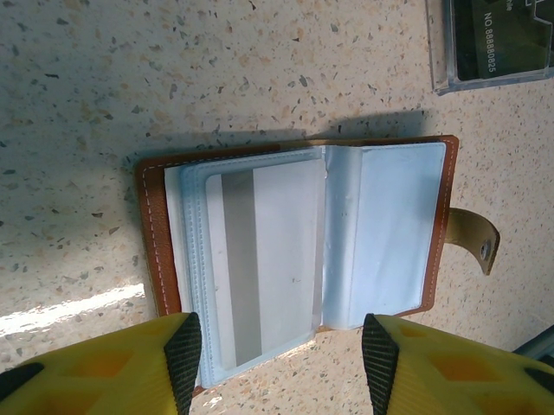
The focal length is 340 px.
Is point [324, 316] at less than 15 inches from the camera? yes
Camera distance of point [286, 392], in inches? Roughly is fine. about 7 inches
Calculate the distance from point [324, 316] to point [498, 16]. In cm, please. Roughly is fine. about 18 centimeters
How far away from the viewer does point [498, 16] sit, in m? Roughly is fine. about 0.17 meters
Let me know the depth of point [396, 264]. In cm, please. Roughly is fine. about 18 centimeters
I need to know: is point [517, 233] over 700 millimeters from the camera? no
